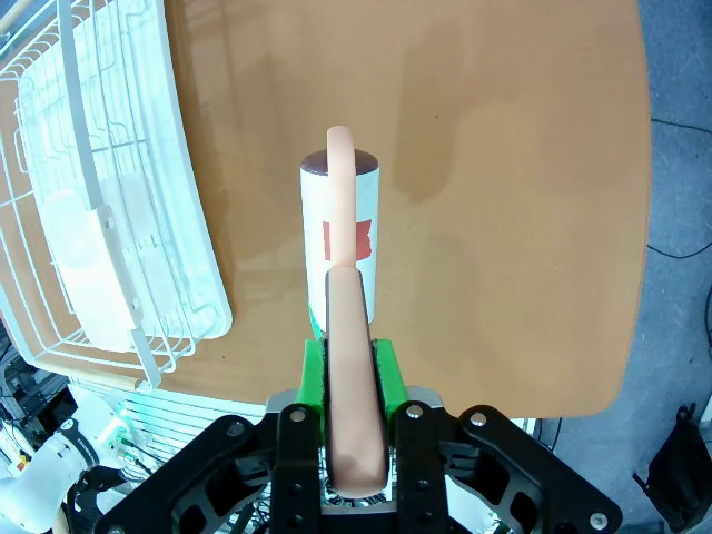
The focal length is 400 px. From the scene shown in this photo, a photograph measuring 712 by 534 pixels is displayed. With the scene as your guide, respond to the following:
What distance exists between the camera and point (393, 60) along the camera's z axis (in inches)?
12.16

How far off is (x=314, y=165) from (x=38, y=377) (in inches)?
90.86

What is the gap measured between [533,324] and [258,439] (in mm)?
337

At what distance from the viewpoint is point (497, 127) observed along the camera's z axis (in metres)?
0.311

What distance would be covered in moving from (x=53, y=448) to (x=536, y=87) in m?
1.032

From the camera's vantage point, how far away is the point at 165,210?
1.294 feet

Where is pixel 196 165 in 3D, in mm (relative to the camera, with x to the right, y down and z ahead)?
(-167, -113, 387)

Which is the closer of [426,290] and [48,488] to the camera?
[426,290]

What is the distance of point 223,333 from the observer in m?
0.449

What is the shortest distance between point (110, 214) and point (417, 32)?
29.4 centimetres

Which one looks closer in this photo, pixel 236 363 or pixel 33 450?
pixel 236 363

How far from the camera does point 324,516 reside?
0.084 metres

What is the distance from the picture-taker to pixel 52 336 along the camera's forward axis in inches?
24.64

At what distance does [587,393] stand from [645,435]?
146.3 centimetres

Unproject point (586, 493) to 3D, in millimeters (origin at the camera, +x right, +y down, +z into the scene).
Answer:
(58, 55, 79)

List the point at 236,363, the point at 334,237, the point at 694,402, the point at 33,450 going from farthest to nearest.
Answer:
1. the point at 33,450
2. the point at 694,402
3. the point at 236,363
4. the point at 334,237

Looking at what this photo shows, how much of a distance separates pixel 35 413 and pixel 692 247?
2813 mm

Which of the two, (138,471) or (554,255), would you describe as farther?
(138,471)

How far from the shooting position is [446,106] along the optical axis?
0.315 meters

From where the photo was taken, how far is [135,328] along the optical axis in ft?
1.009

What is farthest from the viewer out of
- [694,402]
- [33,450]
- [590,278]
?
[33,450]

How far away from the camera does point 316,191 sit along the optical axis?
19.8 cm

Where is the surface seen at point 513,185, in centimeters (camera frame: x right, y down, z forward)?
(13.6, -7.7, 32.8)
